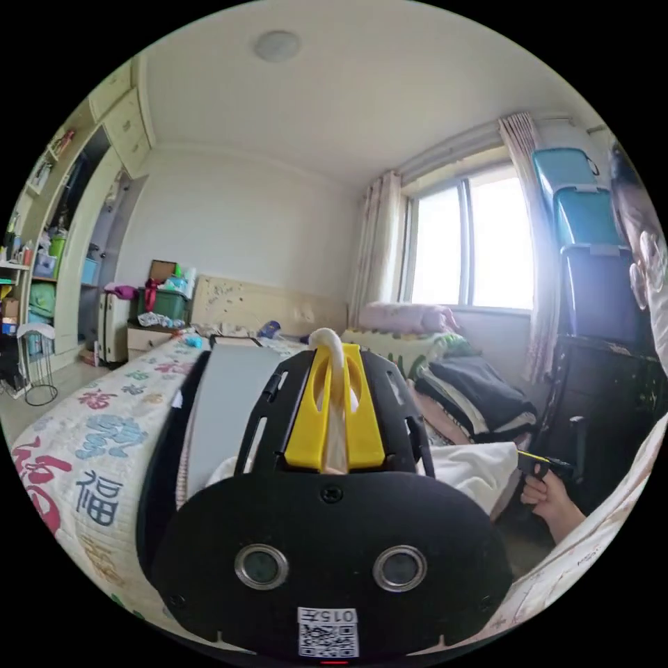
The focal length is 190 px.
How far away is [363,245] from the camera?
10.577 feet

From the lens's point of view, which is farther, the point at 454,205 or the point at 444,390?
the point at 454,205

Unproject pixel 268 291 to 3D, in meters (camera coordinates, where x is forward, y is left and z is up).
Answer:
(3.084, 1.125, 0.801)

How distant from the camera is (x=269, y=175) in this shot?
2.696 meters

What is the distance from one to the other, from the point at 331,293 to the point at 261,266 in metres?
1.423

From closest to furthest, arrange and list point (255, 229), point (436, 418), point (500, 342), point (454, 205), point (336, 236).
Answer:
point (436, 418) < point (500, 342) < point (454, 205) < point (255, 229) < point (336, 236)

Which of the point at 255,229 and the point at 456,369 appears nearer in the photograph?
the point at 456,369

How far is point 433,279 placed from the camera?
8.435ft

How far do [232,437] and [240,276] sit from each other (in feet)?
9.970

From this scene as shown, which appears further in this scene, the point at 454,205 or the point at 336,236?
the point at 336,236

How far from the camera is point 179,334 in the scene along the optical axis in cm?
173.6

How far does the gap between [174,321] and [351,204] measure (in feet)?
12.940

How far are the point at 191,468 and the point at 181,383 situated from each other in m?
0.573

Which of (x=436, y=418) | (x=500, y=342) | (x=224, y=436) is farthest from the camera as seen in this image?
(x=500, y=342)

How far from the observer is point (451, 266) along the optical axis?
7.519 ft

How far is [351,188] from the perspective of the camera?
346.5 cm

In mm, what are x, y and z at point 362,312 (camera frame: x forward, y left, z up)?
(2404, -334, 330)

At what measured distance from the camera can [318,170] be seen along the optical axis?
291.6 cm

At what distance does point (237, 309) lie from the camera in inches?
110.22

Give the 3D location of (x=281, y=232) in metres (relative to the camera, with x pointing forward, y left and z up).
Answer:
(3.051, 0.965, 1.885)

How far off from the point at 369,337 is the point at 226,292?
2316 mm

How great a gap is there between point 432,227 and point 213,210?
140.71 inches

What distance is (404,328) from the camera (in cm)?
171.1
